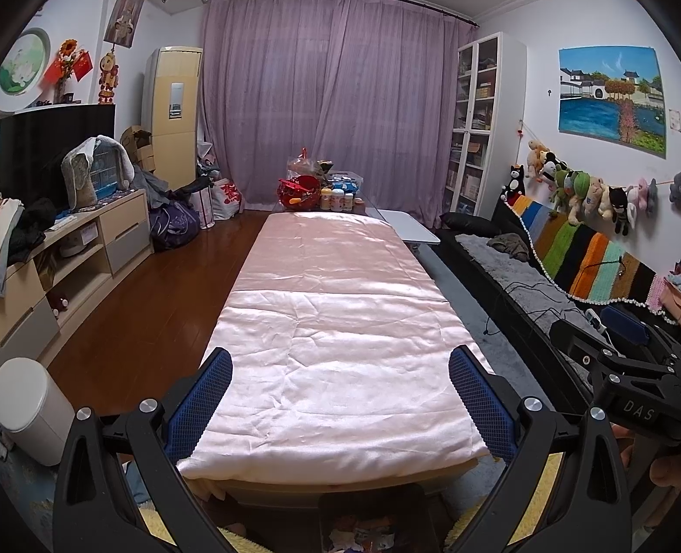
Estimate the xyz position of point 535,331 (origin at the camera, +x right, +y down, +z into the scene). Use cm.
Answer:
(82.5, 23.7, 89.5)

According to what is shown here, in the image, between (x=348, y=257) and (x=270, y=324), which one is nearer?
(x=270, y=324)

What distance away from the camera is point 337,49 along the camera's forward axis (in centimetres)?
178.5

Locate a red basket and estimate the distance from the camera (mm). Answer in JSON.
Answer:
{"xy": [306, 190], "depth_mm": 1222}

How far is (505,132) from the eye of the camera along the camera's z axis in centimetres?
159.5

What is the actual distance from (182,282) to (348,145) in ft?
6.08

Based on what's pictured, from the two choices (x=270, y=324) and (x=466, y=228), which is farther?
(x=466, y=228)

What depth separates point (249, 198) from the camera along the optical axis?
2507mm

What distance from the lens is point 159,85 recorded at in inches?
52.36

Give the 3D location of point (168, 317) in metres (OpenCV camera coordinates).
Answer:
(-0.806, 0.194, 1.060)

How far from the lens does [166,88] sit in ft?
4.58

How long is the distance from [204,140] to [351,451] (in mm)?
2753

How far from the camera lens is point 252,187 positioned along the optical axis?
2453mm

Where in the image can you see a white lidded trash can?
(29, 406)

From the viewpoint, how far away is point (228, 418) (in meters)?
0.32

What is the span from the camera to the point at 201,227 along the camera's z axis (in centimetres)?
201.8

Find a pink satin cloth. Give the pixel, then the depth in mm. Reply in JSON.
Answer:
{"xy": [337, 341], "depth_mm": 489}

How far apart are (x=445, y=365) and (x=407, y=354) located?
3.03 inches

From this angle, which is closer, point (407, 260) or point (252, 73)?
point (407, 260)

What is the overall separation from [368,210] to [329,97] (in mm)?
1441
